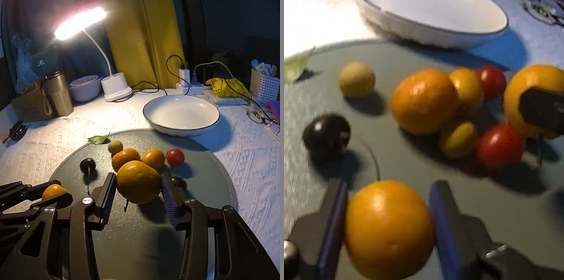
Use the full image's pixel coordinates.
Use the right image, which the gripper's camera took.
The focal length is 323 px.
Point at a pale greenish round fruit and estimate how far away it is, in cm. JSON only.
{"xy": [356, 80], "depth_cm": 21.6}
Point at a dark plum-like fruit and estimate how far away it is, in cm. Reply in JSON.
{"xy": [326, 136], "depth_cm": 17.2}
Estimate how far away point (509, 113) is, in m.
0.164
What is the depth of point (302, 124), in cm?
20.2
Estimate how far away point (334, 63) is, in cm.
25.8
